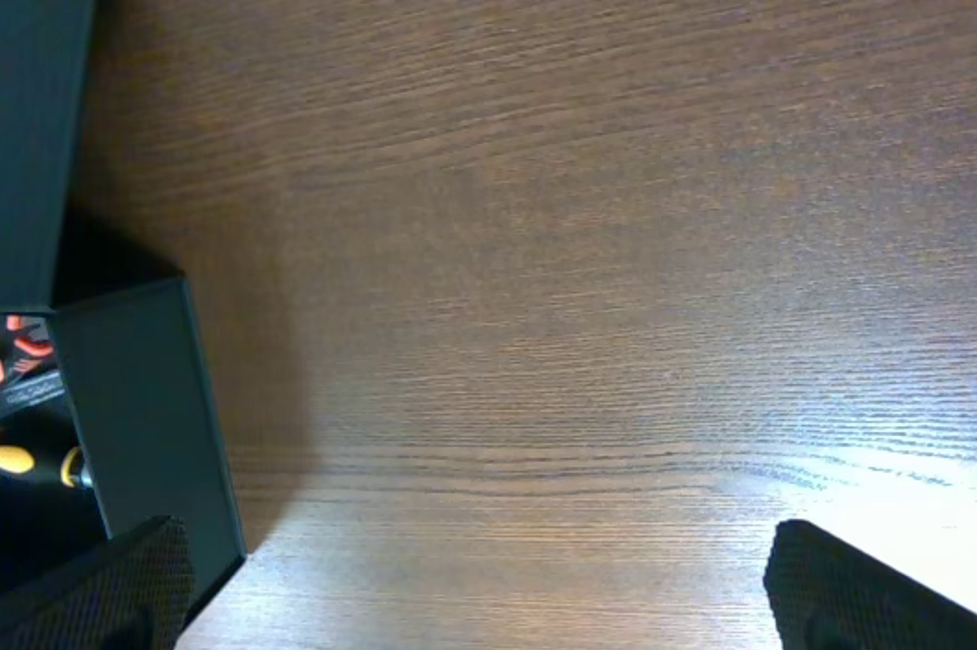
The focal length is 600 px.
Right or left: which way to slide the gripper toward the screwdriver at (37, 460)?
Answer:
left
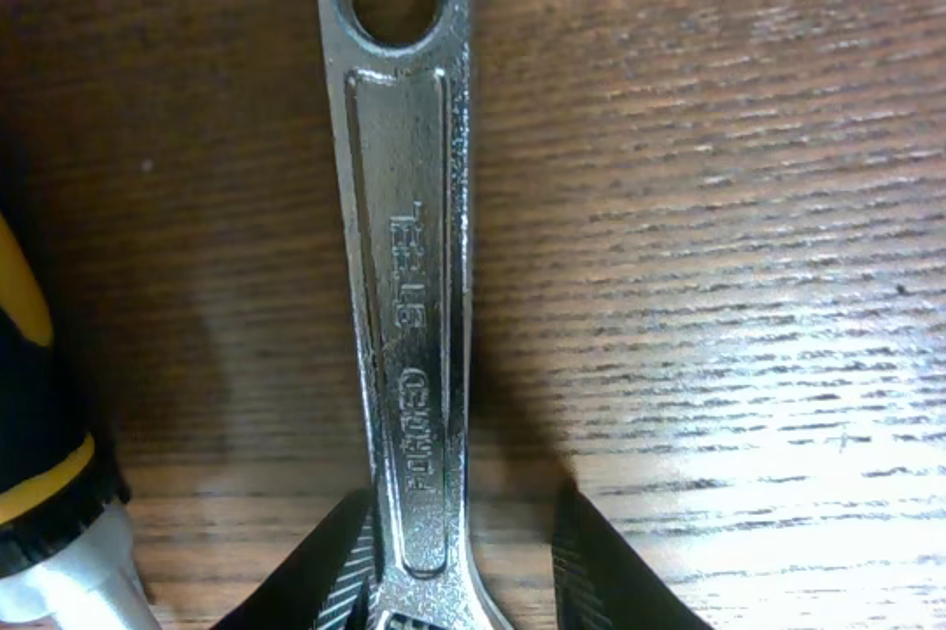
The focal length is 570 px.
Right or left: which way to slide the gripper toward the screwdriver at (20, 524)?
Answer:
left
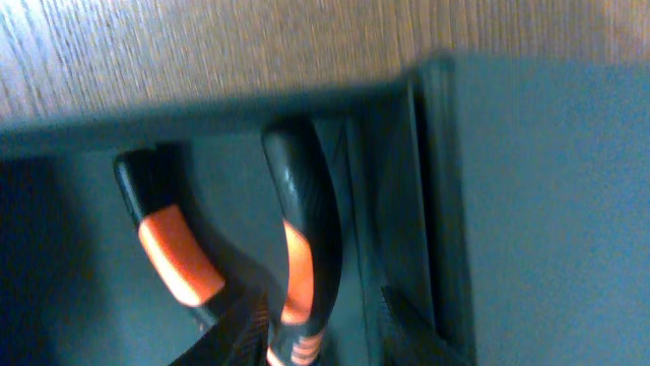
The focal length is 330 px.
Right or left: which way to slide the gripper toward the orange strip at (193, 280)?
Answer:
left
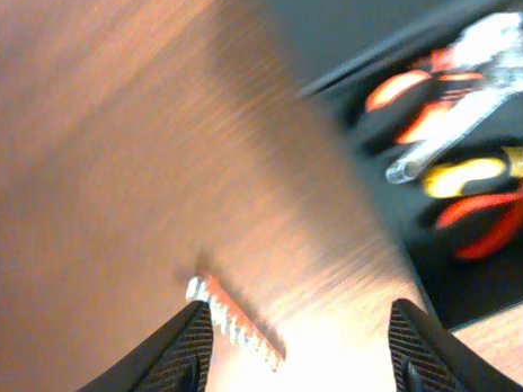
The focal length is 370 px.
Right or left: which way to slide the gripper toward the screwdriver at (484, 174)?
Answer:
right
